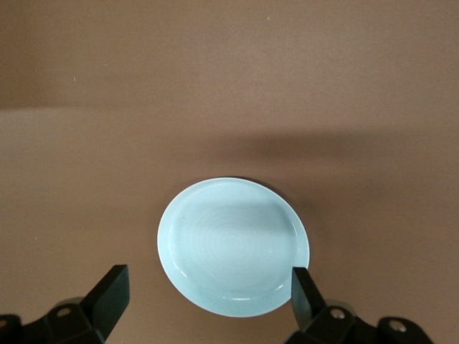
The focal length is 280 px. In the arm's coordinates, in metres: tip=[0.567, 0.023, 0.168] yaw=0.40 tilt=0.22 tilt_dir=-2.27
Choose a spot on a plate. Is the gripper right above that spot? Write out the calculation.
Plate: pixel (232, 239)
Where the gripper would land: (248, 193)
Gap right in the picture ≈ -0.022 m
Gap up in the picture ≈ -0.061 m
Picture right, in the arm's axes = (cos(yaw), sin(yaw)) = (cos(0.40), sin(0.40)) = (0.921, 0.389)
Picture up, in the arm's axes = (-sin(yaw), cos(yaw)) = (-0.389, 0.921)
Move = gap right · picture right + gap up · picture up = -0.022 · (0.921, 0.389) + (-0.061) · (-0.389, 0.921) = (0.003, -0.065) m
Goal = tip + move = (0.567, 0.023) + (0.003, -0.065) = (0.570, -0.042) m
Length of the move = √(0.003² + (-0.065)²) = 0.065 m
Lined up (within 0.02 m)? 0.065 ≥ 0.02, so no
